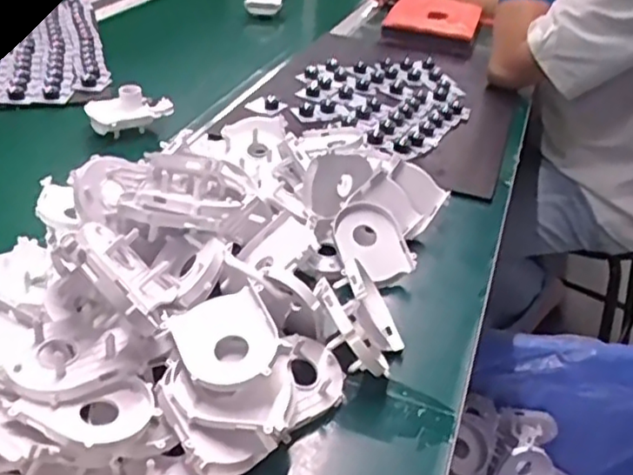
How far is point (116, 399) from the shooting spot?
0.419 m

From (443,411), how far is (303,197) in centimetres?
24.5

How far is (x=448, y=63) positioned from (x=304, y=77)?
23.0cm

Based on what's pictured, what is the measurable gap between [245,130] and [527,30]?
45.5cm

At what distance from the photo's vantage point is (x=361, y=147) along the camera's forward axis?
73.3 cm

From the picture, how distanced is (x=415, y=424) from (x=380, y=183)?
25.1cm

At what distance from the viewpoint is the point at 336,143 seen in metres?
0.767

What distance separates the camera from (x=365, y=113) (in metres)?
0.867

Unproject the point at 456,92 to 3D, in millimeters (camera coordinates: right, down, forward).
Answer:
(204, -212, 959)

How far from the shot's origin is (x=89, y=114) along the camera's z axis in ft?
2.559

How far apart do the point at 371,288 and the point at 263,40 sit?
2.485 ft

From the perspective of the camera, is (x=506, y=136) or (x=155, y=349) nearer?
(x=155, y=349)

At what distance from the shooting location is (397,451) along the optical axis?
0.460 m

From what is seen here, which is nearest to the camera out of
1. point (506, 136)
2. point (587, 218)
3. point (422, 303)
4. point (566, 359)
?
point (422, 303)

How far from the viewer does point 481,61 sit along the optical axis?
1139 mm

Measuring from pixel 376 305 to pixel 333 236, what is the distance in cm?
7.8

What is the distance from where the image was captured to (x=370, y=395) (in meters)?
0.498

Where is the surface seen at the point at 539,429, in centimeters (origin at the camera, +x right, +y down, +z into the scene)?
(28.0, 24.1, 82.2)

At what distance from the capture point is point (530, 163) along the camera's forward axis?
1.125 metres

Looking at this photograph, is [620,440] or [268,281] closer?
[268,281]

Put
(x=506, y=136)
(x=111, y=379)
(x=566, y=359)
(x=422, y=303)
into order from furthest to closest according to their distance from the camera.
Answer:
(x=506, y=136)
(x=566, y=359)
(x=422, y=303)
(x=111, y=379)

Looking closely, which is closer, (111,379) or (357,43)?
(111,379)

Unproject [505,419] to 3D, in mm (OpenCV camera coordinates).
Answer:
(237, 229, 821)
